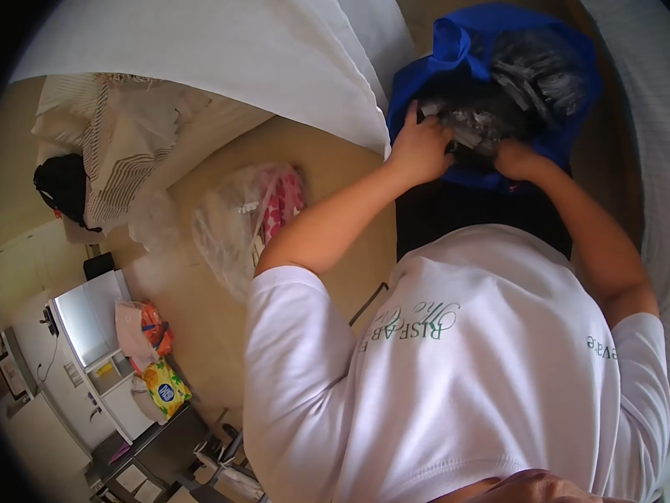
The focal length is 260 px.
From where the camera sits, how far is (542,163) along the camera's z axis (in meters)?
0.259

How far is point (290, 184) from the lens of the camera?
0.749m

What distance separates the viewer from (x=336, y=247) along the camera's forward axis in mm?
333

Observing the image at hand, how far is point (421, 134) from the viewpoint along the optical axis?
1.127 ft

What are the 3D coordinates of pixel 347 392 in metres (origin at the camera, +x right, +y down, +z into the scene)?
(0.008, 0.107, 0.176)

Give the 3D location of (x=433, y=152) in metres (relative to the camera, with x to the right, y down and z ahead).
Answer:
(0.143, -0.148, 0.342)

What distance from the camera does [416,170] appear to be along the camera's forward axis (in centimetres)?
34.1

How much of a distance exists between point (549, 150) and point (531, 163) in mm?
43

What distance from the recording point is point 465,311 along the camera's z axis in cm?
17.4

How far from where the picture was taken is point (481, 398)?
5.44 inches

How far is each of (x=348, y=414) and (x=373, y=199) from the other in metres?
0.257

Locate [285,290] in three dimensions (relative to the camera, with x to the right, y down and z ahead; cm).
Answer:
(-5.3, 4.1, 27.1)

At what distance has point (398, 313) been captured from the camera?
20.3 cm

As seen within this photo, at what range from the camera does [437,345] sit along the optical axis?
0.169m
